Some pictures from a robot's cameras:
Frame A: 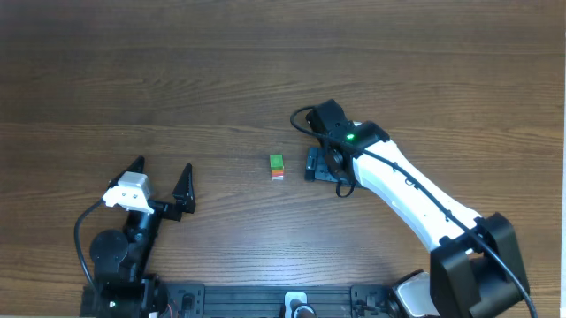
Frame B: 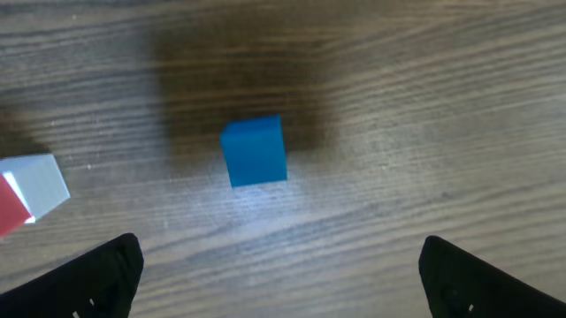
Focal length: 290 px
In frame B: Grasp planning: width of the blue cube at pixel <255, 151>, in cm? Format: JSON {"estimate_cm": 2.6}
